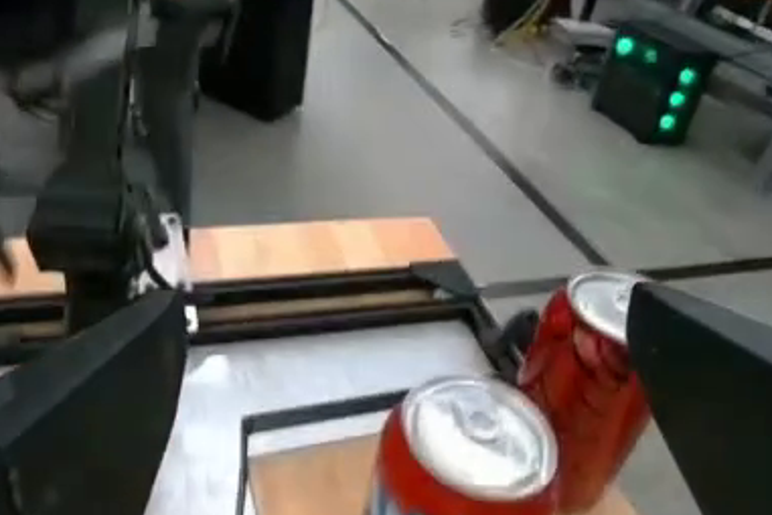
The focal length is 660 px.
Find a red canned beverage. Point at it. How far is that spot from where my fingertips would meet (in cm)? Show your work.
Where the fingertips would meet: at (405, 328), depth ≈ 10.9 cm
Red canned beverage: at (462, 481), depth ≈ 21.7 cm
Ahead = object depth - fingertip depth = 21.7 - 10.9 = 10.8 cm
Right of the fingertips ≈ 3.0 cm
Down from the fingertips ≈ 6.9 cm
Distance = √(ahead² + right² + down²) = √(10.8² + 3.0² + 6.9²) = 13.2 cm
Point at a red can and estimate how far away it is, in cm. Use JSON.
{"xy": [580, 382], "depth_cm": 29.7}
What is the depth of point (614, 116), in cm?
330.8
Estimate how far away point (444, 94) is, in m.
3.33
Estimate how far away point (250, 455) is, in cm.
34.7
